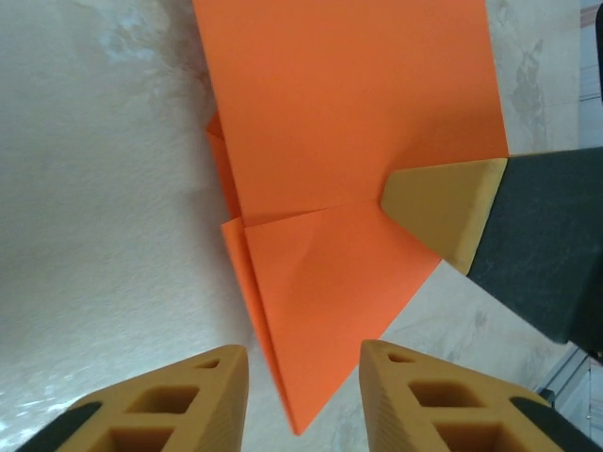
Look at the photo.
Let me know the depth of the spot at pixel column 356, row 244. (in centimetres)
13.5cm

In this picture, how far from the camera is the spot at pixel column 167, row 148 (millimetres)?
141mm

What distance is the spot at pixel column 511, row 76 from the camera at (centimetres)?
35.1cm

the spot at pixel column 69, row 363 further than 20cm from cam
no

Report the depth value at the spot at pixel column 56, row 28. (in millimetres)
117mm

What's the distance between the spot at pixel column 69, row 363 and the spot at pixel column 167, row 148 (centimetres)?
8.2cm

